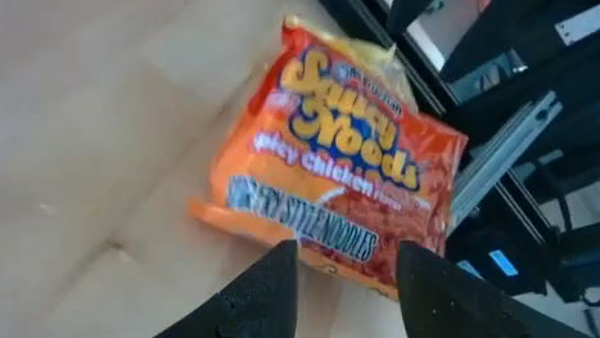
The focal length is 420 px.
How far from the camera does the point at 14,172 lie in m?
0.14

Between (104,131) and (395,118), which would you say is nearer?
(104,131)

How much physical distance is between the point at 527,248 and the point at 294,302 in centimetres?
42.7

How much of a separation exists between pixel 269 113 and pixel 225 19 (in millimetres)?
94

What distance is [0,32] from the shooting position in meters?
0.16

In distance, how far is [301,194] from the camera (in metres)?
0.18

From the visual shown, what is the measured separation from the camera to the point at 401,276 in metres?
0.10

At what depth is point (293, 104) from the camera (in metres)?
0.20

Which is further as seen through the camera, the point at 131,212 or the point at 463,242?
the point at 463,242

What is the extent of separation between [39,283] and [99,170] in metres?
0.05

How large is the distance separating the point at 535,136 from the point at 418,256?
0.31 metres

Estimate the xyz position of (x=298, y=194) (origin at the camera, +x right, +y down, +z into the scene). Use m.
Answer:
(0.000, 0.011, 0.179)

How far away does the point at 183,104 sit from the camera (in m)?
0.20

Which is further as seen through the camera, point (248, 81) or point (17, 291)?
point (248, 81)

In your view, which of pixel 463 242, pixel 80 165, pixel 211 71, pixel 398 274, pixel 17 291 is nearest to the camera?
pixel 398 274

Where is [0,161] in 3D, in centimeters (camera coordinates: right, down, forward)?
(-9.9, -0.2, 14.0)

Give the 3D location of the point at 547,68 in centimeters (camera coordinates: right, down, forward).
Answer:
(20.2, -8.2, 33.5)

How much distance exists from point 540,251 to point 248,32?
1.262 feet

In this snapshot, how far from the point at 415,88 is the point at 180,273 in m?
0.28

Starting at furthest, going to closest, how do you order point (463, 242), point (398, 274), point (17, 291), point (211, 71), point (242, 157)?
point (463, 242)
point (211, 71)
point (242, 157)
point (17, 291)
point (398, 274)

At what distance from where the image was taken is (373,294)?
243 millimetres

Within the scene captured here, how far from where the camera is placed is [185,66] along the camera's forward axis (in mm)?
215

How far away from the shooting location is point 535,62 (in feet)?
1.12
